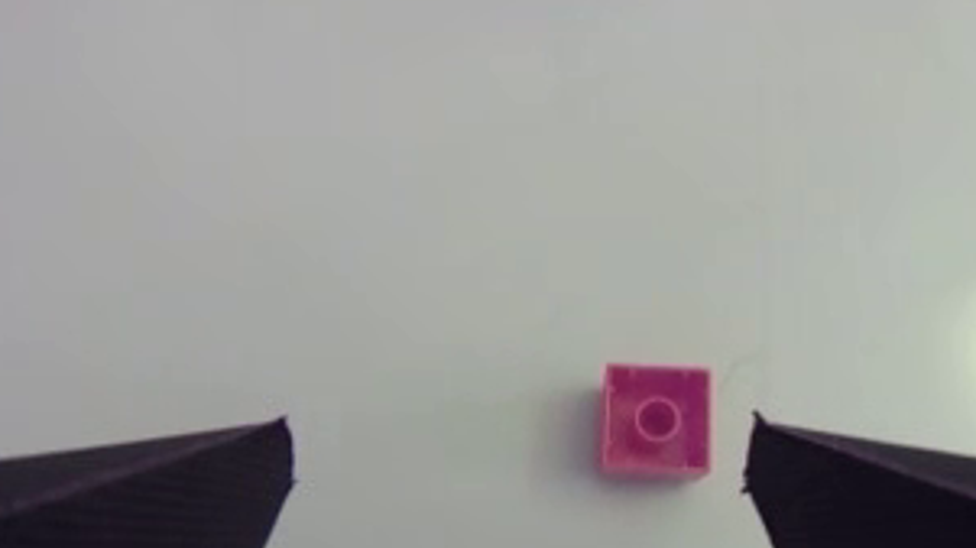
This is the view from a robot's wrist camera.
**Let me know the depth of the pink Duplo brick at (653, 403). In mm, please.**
approximately 212 mm

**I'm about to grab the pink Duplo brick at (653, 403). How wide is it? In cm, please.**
approximately 3.2 cm

